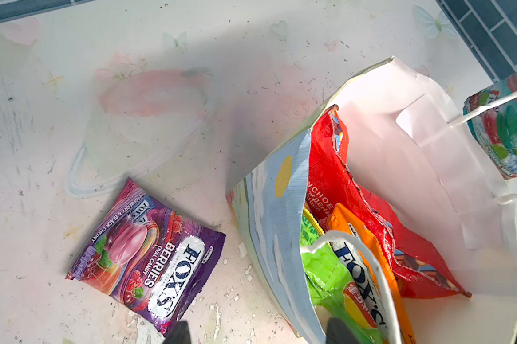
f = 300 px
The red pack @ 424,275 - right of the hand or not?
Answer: yes
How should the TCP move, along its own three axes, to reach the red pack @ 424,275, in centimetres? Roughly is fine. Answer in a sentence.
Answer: It's 15cm to the right, 11cm down and 13cm forward in the gripper's frame.
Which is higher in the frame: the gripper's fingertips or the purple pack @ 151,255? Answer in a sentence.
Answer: The purple pack @ 151,255 is higher in the frame.
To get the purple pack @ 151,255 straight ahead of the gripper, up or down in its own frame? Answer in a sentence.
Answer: Move the gripper down.
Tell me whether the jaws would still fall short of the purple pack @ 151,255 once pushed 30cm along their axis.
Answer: no
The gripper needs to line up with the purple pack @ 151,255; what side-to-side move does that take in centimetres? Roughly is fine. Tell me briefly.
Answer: Around 13cm to the left.
